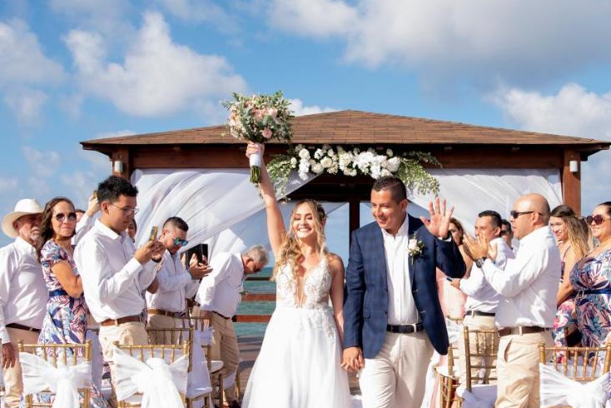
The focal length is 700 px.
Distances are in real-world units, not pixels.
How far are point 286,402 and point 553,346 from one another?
1.52m

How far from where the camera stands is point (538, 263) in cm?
369

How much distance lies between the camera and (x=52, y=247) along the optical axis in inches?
170

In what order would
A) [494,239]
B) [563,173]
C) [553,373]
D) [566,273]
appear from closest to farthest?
[553,373]
[566,273]
[494,239]
[563,173]

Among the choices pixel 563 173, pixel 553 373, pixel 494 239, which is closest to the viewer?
pixel 553 373

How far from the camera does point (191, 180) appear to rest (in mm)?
8292

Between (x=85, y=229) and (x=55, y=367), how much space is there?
7.13ft

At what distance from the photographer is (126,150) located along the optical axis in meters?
8.30

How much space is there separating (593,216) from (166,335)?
10.9ft

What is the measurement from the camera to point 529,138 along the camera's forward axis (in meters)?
7.97

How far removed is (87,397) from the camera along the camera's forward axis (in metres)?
3.82

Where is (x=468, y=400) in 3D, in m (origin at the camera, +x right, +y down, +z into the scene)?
(1.04, 1.26, 4.35)

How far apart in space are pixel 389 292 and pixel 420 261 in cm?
24

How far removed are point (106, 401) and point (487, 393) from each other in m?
2.38

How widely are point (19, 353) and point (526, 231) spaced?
9.50 feet

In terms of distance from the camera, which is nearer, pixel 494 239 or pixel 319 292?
pixel 319 292

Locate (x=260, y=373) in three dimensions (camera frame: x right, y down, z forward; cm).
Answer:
(-26, 98, 403)

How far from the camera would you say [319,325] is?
396cm

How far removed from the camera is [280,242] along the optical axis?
407 cm

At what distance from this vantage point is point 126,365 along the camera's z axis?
12.6 ft

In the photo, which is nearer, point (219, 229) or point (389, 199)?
point (389, 199)

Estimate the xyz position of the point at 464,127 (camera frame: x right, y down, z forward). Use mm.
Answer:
(2019, -968, 8841)

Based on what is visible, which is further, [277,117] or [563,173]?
[563,173]
